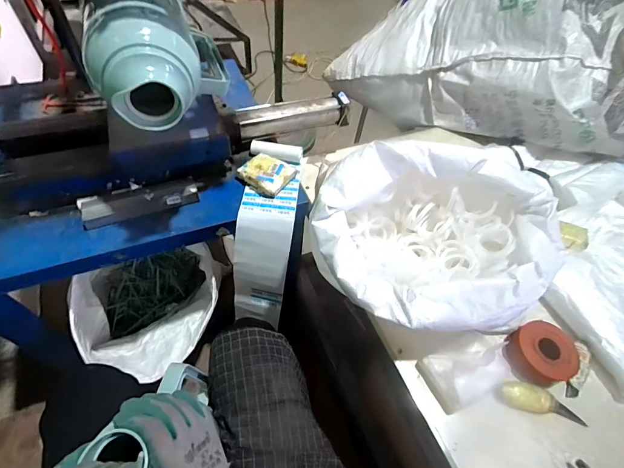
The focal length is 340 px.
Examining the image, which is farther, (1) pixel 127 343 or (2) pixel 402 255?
(1) pixel 127 343

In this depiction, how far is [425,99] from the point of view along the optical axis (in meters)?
1.02

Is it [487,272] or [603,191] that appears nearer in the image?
[487,272]

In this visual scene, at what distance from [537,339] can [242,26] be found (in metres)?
2.48

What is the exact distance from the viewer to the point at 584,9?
0.84 meters

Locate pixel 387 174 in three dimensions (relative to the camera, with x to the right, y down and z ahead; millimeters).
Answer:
(129, -102, 586)

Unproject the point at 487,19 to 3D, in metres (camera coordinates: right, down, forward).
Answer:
(0.471, -0.578, 0.924)

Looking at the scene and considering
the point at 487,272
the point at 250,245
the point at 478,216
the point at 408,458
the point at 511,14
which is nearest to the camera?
the point at 487,272

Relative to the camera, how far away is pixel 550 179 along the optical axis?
853 mm

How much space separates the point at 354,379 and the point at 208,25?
2161 mm

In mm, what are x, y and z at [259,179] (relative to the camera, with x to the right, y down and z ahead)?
(-106, -112, 699)

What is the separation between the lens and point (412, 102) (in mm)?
1047

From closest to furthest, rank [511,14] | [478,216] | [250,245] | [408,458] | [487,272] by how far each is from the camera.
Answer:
[487,272], [478,216], [250,245], [408,458], [511,14]

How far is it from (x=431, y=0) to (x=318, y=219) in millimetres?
995

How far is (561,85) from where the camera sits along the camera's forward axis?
0.83m

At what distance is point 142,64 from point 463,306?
54.5 centimetres

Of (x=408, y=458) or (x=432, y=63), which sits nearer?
(x=408, y=458)

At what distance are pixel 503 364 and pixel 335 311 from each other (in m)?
0.59

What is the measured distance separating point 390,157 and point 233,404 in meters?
0.45

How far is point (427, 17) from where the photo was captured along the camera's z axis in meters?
1.07

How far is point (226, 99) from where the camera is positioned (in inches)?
34.52

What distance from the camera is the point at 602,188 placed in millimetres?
821

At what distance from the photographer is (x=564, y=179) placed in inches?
33.04
